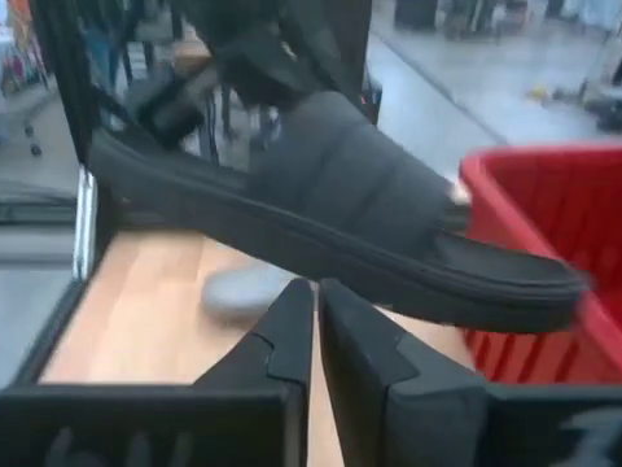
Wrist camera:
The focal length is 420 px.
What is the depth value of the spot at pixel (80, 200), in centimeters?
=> Around 58.5 cm.
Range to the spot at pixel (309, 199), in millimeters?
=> Around 189 mm.
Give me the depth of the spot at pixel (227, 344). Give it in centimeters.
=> Around 48.5 cm.
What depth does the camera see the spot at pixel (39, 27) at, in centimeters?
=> Around 48.1 cm.
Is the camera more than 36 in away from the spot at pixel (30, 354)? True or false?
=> False.
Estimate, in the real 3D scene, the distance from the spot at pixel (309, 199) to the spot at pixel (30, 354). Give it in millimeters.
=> Around 443 mm.
